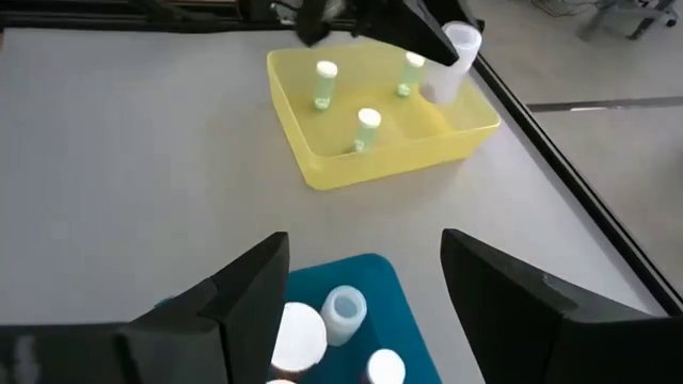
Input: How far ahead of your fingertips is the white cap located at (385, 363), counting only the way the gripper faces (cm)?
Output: 8.6 centimetres.
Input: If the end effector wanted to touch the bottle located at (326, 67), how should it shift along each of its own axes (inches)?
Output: Left by 1.1 inches, up by 1.8 inches, forward by 14.3 inches.
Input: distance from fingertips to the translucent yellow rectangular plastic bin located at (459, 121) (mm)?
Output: 408 millimetres.
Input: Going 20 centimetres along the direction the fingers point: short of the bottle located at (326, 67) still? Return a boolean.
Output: True
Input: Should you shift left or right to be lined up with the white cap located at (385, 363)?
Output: Right.
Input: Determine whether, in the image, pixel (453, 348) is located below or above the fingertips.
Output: Below.
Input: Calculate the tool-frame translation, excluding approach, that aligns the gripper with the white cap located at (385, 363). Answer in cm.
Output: Right by 2.1 centimetres, down by 14.0 centimetres.
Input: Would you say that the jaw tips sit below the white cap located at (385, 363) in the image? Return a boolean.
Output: False.
